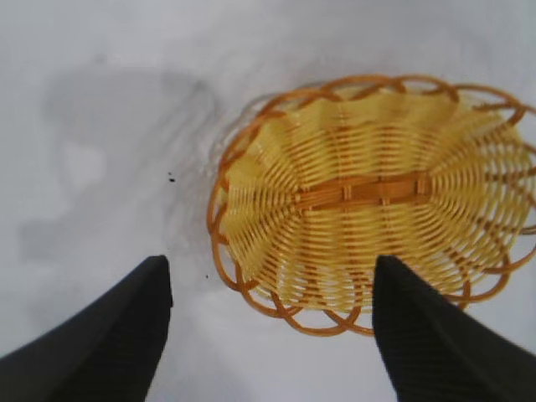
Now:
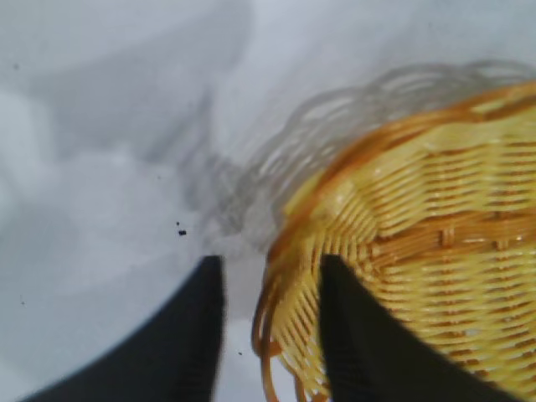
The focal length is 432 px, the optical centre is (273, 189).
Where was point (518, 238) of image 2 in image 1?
[396, 197]
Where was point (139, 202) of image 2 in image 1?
[143, 157]
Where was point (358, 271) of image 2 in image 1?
[286, 212]
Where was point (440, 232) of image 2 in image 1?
[342, 189]
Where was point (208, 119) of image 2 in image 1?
[192, 105]
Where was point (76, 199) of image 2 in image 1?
[102, 151]
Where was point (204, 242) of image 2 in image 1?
[184, 190]
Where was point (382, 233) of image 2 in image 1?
[301, 186]
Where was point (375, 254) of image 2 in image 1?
[297, 200]
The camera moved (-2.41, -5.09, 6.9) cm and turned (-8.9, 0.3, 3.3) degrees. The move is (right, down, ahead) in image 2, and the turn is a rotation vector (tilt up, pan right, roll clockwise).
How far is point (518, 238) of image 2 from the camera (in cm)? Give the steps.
Same point in image 1: (396, 197)
Lens distortion: small
With the camera's turn undone = (396, 197) rotated by (8.9, -0.3, -3.3) degrees = (393, 122)
Shift in x = 393 − 518 = -125 px
Pixels from centre = 393 − 273 = 120 px
Depth = (focal length × move right − pixels from centre × move ahead) / shift = (432 × (-2.41) − 120 × 6.9) / (-125) = (-1041.12 − 828) / (-125) = -1869.12 / (-125) = 15.0 cm
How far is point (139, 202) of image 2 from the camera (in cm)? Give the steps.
Same point in image 1: (143, 157)
Lens distortion: small
With the camera's turn undone = (143, 157) rotated by (8.9, -0.3, -3.3) degrees = (134, 96)
Shift in y = 96 − 202 = -106 px
Pixels from centre = 96 − 189 = -93 px
Depth = (focal length × move down − pixels from centre × move ahead) / shift = (432 × (-5.09) − (-93) × 6.9) / (-106) = (-2198.88 − (-641.7)) / (-106) = -1557.18 / (-106) = 14.7 cm
